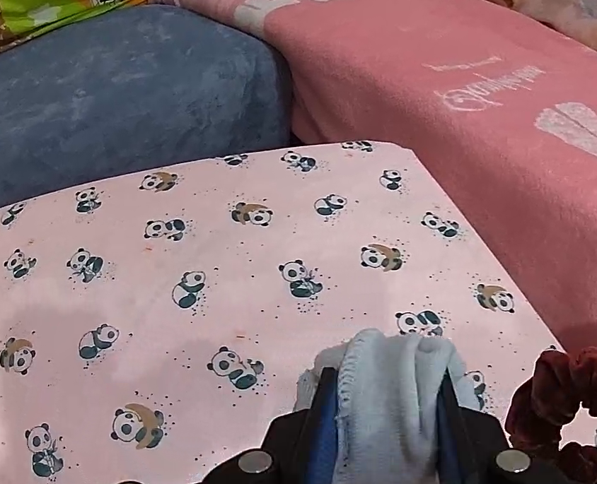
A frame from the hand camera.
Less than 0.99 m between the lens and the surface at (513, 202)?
yes
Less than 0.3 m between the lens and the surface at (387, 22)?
no
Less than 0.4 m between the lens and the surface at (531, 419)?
yes
